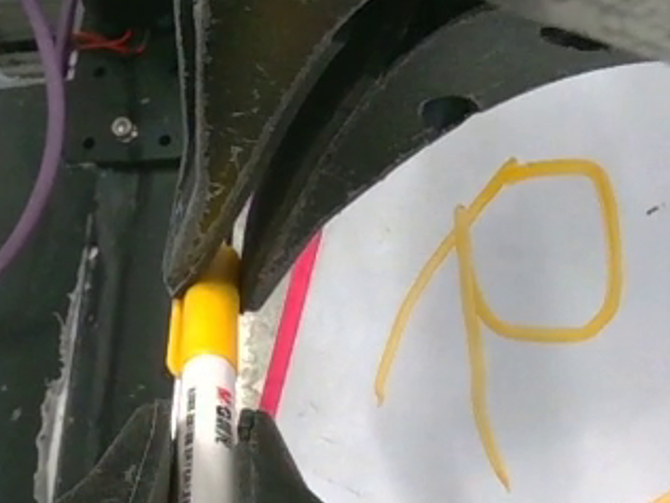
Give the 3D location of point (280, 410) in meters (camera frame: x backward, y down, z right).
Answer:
(-0.278, 0.049, -0.017)

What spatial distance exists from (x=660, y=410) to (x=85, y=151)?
11.96 inches

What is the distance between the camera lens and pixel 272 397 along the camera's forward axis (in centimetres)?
27.8

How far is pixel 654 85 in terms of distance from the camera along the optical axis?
0.783 ft

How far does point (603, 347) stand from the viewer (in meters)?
0.250

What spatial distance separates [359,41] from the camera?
128 mm

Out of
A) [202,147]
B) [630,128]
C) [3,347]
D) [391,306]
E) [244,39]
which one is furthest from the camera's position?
[3,347]

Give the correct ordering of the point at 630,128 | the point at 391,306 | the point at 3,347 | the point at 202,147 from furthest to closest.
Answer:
1. the point at 3,347
2. the point at 391,306
3. the point at 630,128
4. the point at 202,147

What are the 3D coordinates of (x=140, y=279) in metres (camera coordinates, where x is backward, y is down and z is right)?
(-0.428, 0.013, -0.092)

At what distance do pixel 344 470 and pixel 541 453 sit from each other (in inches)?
2.28

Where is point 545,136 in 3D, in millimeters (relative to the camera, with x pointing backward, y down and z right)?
(-248, -29, 54)

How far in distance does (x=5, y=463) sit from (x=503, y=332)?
25.6 centimetres

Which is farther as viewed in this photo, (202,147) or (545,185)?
(545,185)

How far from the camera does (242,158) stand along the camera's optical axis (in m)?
0.148

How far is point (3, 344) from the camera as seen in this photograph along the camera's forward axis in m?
0.425

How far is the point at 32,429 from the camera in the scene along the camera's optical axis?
0.407 metres

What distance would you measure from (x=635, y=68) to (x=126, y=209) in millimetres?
269

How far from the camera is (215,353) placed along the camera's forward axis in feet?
0.527

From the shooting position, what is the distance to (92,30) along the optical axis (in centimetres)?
46.5

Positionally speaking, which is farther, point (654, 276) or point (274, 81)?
point (654, 276)

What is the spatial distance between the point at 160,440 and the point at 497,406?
0.510 ft

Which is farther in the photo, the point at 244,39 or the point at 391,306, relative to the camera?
the point at 391,306

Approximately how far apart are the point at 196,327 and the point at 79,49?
342 millimetres
